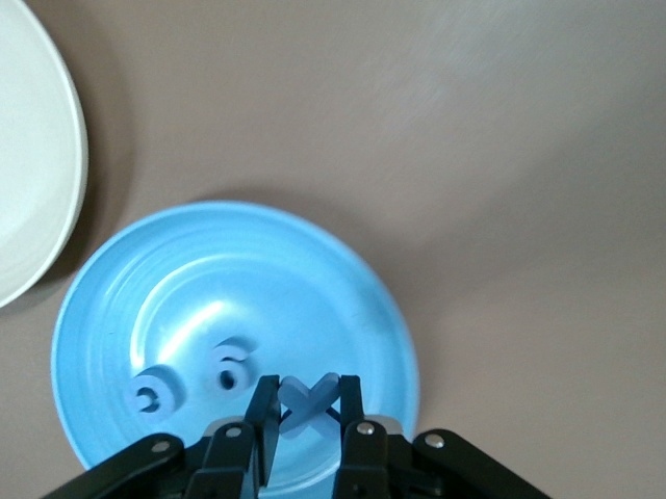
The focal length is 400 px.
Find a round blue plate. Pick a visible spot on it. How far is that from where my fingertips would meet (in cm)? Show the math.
Where the fingertips would meet: at (308, 397), depth ≈ 16.4 cm
Round blue plate: at (211, 296), depth ≈ 22.9 cm
Forward = object depth - fingertip depth = 22.9 - 16.4 = 6.5 cm
Right of the fingertips ≈ -5.9 cm
Down from the fingertips ≈ -3.4 cm
Straight-line distance = √(forward² + right² + down²) = √(6.5² + (-5.9)² + (-3.4)²) = 9.4 cm
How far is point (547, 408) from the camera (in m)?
0.229
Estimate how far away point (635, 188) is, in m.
0.207
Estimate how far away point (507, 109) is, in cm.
20.6
